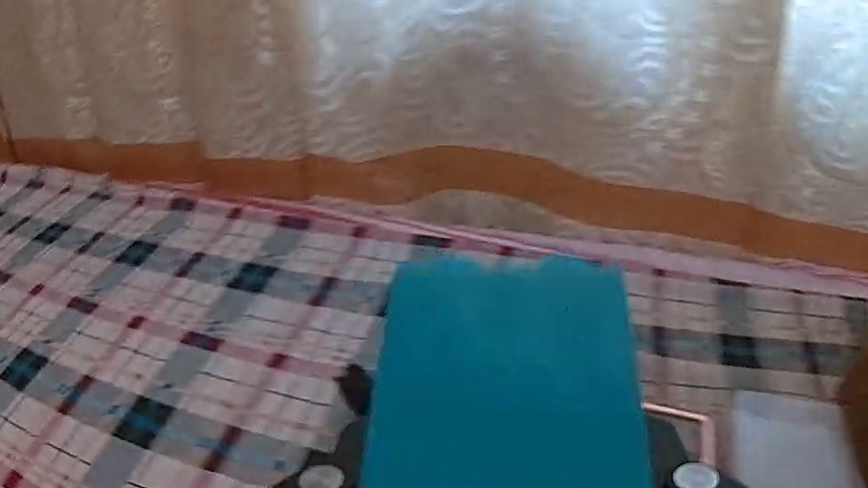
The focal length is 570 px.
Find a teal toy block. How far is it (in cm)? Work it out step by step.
Position in the image: (507, 411)
Opposite edges: (370, 403), (643, 411)
Apparent size = √((643 − 370)² + (411 − 403)²) = 273 px
Real size ≈ 3.7 cm
Depth = focal length × real size ÷ apparent size = 570 × 3.7 ÷ 273 = 7.7 cm
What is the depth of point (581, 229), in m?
0.357
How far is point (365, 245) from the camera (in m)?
0.321
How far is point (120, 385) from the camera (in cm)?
20.6
